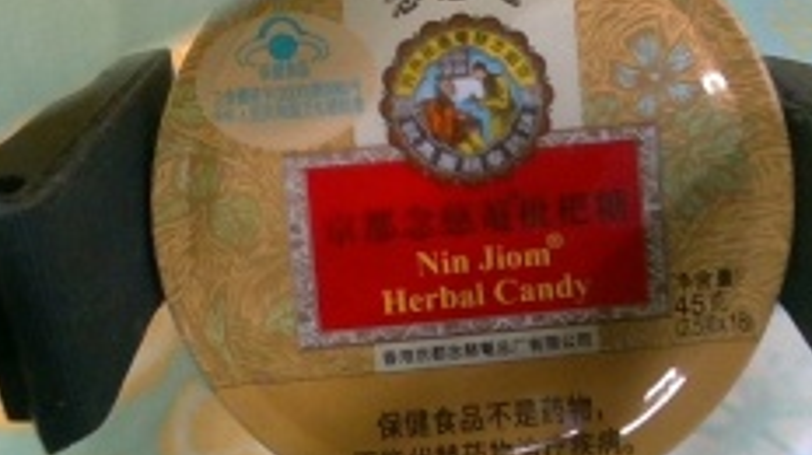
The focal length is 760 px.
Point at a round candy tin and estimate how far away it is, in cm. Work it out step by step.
Pixel: (474, 176)
Edges: (159, 236), (785, 236)
Size in the image = 785 - 159 = 626 px
Physical size ≈ 6.2 cm
Distance from the camera = focal length · physical size / size in the image = 760 · 6.2 / 626 = 7.5 cm
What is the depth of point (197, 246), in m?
0.07
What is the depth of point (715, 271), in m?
0.08
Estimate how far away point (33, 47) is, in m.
0.13
